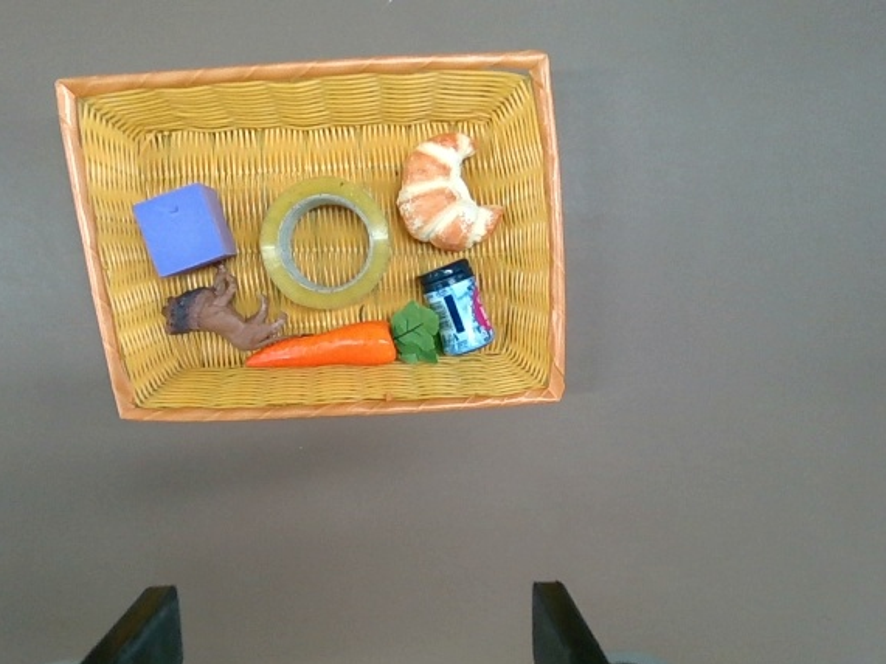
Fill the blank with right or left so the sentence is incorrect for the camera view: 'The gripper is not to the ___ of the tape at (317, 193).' Right.
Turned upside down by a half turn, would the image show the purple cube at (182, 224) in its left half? No.
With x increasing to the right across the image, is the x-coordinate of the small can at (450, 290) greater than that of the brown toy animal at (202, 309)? Yes.
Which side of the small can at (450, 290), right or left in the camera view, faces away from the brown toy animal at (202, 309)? Right.
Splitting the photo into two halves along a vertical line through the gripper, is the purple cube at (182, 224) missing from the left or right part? Right.
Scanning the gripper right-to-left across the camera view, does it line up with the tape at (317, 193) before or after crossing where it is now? After.
